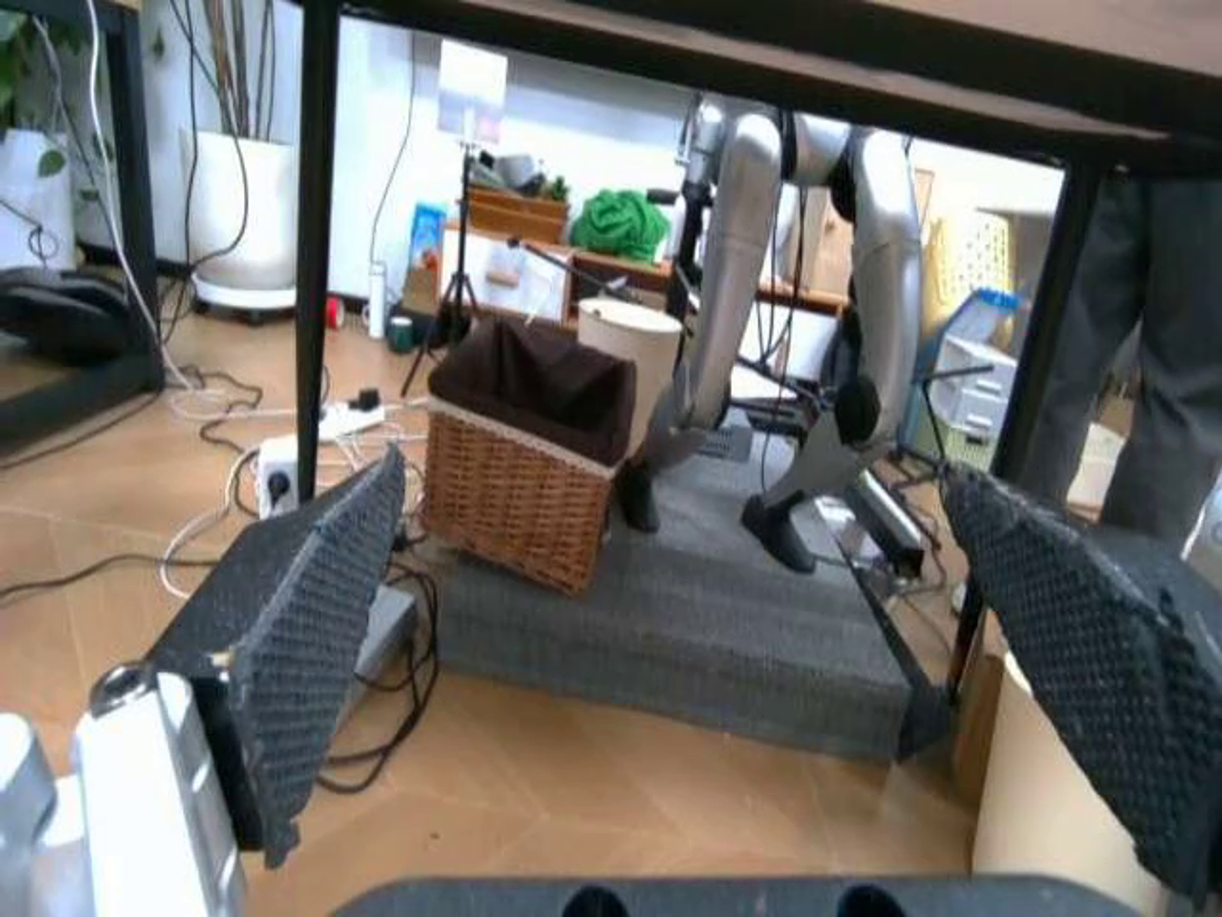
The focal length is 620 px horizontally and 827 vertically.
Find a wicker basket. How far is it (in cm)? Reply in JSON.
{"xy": [520, 501], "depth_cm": 98.4}
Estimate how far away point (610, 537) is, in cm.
119.7
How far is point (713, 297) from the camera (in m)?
1.000
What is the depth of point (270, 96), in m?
2.315
